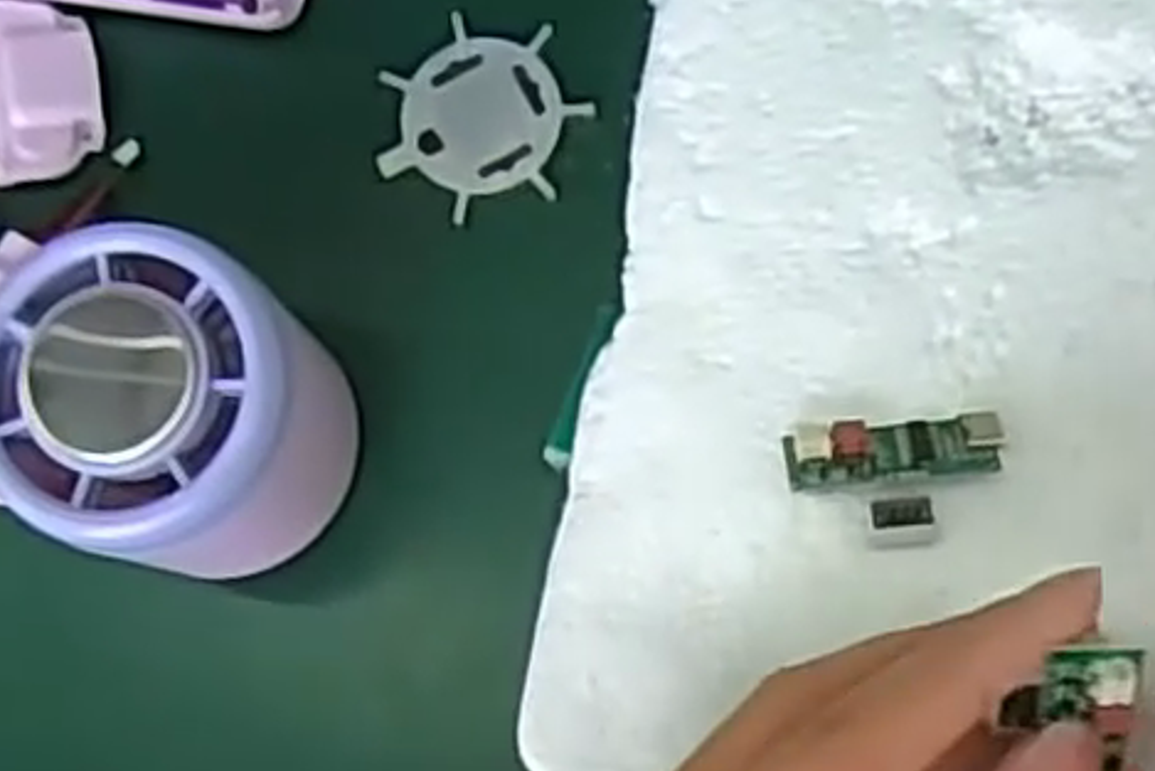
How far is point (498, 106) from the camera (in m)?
0.33
